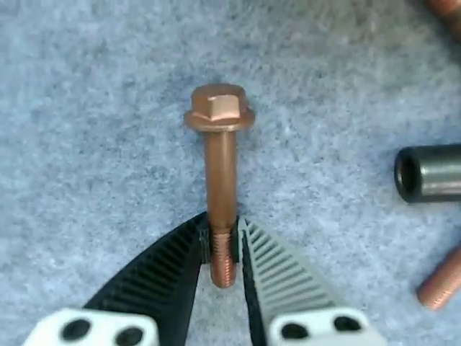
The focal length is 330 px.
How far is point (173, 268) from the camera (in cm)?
9.5
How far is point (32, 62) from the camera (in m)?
0.086
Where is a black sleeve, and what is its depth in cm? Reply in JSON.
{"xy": [432, 174], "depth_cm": 9.3}
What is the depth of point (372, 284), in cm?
12.5
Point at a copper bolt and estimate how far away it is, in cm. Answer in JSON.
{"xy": [220, 154], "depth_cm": 9.2}
